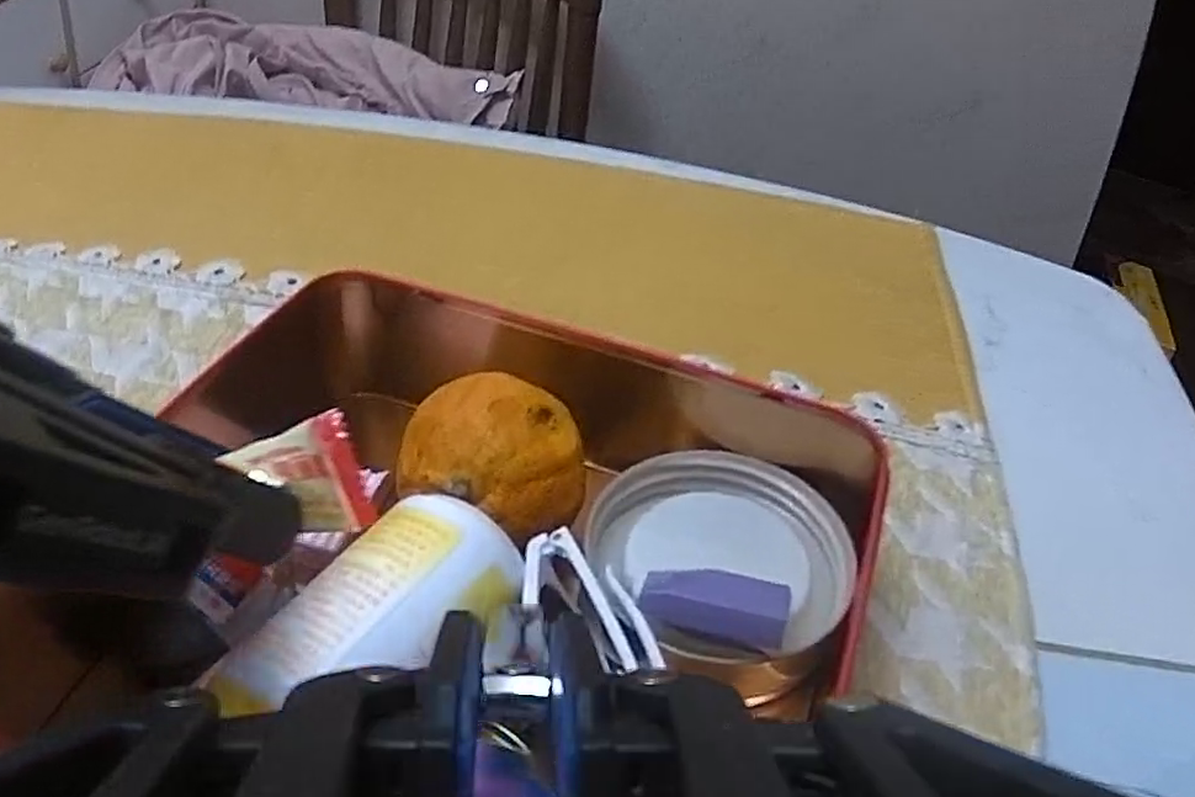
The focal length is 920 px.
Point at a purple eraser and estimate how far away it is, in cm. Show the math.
Position in the image: (720, 604)
Endpoints: (643, 585), (788, 621)
Size in pixels = √((788 − 643)² + (621 − 585)²) = 149 px
Actual size ≈ 3.7 cm
Depth = focal length × actual size ÷ size in pixels = 920 × 3.7 ÷ 149 = 22.8 cm
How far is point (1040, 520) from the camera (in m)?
0.306
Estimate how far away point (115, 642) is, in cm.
23.6
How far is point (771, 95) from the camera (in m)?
1.113
